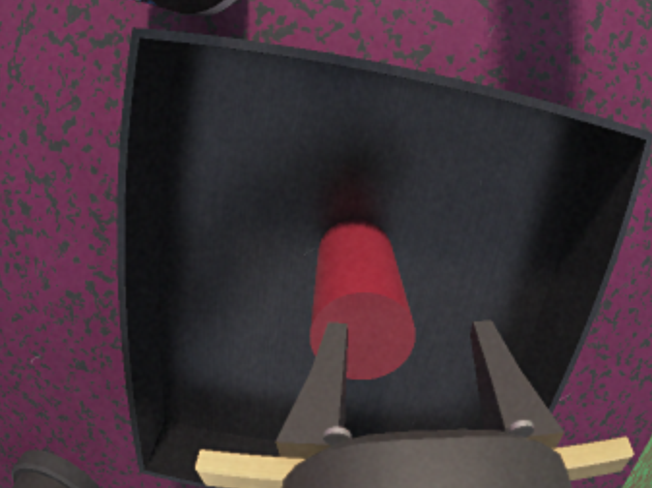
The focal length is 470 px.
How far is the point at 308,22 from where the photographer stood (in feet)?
0.674

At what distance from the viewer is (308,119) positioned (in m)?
0.220

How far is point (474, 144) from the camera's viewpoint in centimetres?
22.2

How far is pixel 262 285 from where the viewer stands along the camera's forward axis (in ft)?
0.831

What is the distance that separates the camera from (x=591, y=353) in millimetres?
272

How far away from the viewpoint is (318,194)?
23.4cm

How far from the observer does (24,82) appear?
21.7 centimetres

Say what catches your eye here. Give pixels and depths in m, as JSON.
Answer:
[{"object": "bin", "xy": [316, 163], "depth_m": 0.228}, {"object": "cylinder", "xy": [362, 299], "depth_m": 0.164}]

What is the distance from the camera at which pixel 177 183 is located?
233 mm
